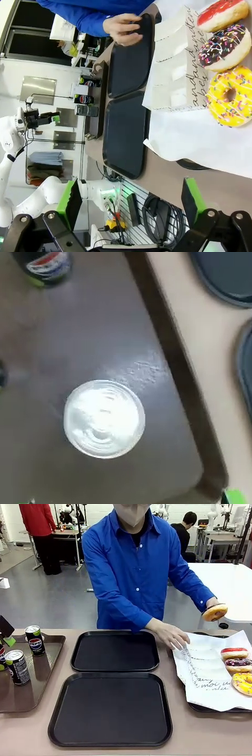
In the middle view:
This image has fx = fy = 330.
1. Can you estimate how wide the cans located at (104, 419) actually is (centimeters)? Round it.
5 cm.
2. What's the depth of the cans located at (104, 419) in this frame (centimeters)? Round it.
22 cm.
